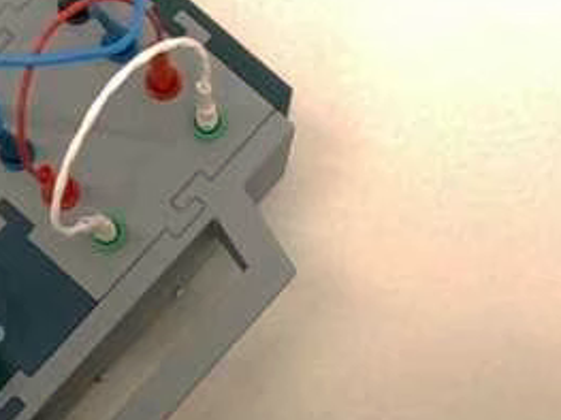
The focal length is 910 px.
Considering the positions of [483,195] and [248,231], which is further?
[483,195]

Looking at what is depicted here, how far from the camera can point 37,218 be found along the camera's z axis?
33.7cm

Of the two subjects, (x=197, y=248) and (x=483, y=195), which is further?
(x=483, y=195)

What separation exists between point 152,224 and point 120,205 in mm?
14

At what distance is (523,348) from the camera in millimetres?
422

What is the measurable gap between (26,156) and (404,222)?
7.45 inches

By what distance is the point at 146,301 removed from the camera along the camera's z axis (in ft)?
1.147

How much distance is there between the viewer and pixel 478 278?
0.427 metres

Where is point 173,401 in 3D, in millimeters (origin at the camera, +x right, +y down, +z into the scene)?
(-39, 71, 325)

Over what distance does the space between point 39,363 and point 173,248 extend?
2.57 inches

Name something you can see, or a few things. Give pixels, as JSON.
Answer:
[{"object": "grey handle", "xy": [133, 359]}]

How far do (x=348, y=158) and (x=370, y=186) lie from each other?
0.017m

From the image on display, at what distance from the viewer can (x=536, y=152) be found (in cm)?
44.1

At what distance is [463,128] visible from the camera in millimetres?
441

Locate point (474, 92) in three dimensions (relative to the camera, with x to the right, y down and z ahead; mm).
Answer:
(91, -54, 445)

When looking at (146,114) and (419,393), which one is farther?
(419,393)

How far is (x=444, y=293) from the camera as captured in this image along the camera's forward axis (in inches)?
16.74

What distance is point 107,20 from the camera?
326 mm
